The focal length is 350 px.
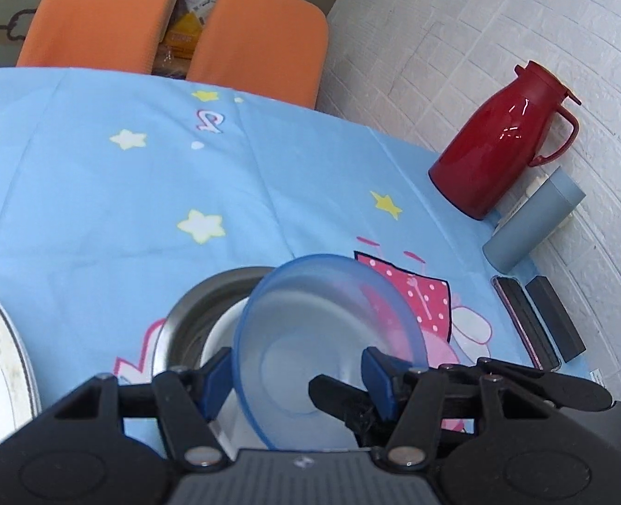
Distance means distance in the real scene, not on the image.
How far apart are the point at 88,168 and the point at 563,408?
354mm

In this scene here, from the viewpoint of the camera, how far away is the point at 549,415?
64 millimetres

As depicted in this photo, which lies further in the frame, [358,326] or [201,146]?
[201,146]

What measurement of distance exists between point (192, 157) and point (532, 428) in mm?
324

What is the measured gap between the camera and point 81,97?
29.5 centimetres

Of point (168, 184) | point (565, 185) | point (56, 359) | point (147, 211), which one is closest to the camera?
point (56, 359)

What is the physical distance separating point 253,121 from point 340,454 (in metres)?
0.413

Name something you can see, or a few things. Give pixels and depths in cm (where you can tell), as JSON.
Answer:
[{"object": "grey-blue bottle", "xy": [533, 222], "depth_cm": 40.0}, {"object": "steel bowl", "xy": [199, 315], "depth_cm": 16.6}, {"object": "translucent blue bowl", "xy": [324, 329]}, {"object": "red thermos jug", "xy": [496, 143], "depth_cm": 46.5}]

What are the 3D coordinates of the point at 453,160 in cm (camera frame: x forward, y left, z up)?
(52.0, -23.3, 15.2)

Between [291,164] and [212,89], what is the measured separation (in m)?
0.176

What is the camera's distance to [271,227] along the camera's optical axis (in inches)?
11.37

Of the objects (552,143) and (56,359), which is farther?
(552,143)

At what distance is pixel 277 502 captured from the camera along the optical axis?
4.5 centimetres

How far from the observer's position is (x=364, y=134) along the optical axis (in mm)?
548

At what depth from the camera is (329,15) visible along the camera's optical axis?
3.631 ft

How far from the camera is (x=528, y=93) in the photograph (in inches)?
16.26

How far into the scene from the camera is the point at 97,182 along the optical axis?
235 mm

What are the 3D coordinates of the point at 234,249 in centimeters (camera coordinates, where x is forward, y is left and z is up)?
(25.6, 5.7, 0.2)
